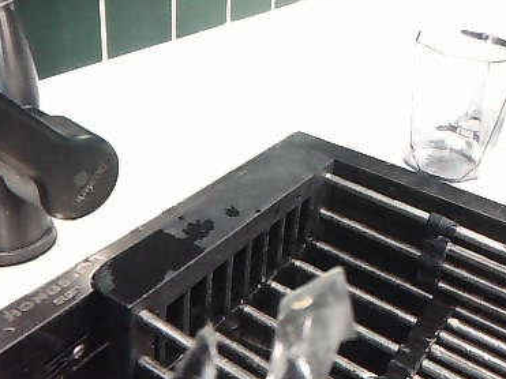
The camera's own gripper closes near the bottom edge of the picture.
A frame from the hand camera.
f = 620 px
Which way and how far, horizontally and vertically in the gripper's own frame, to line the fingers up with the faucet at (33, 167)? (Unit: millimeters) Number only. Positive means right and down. (-108, 67)
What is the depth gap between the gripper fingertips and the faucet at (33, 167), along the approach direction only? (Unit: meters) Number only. 0.158
